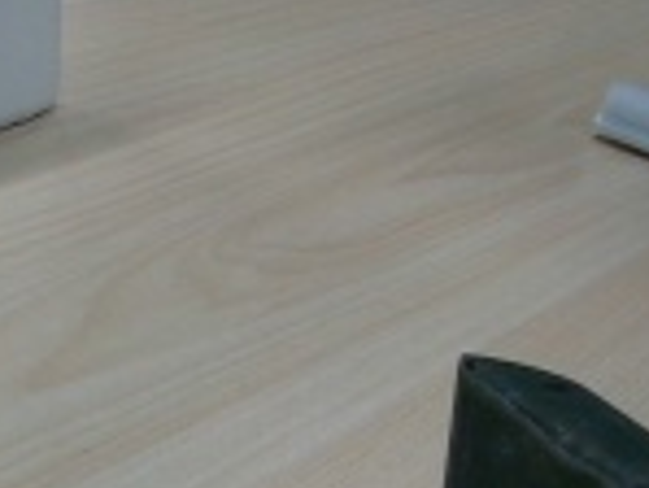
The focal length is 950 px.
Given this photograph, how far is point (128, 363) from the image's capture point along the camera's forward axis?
21.0 centimetres

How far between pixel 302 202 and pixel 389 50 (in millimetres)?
160

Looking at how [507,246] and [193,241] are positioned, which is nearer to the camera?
[193,241]

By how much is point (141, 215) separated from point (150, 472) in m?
0.109

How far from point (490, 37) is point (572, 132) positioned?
10.9cm

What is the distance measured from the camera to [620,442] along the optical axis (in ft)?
0.282

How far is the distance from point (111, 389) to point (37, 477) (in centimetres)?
3.2

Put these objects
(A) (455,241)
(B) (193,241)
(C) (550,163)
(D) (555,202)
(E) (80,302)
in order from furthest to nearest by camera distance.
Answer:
(C) (550,163) → (D) (555,202) → (A) (455,241) → (B) (193,241) → (E) (80,302)

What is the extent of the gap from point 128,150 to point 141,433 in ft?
0.476

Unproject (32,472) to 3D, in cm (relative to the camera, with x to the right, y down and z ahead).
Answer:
(-5.6, 4.4, 17.5)

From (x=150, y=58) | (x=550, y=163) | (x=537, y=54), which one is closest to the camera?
(x=550, y=163)

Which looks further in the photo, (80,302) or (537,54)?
(537,54)

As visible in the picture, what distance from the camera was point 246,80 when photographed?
0.384 meters

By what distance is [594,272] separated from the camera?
0.920 feet

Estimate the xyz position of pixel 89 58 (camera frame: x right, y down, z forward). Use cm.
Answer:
(-9.6, -7.6, 38.6)

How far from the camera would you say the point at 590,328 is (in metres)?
0.254

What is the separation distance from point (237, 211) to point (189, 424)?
0.100 meters

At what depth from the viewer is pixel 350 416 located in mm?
207

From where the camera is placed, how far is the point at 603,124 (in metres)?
0.364

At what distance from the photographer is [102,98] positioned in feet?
1.149

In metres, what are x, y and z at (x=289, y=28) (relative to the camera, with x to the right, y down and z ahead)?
(-0.018, -0.097, 0.452)

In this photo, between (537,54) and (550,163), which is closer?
(550,163)

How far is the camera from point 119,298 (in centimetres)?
23.4
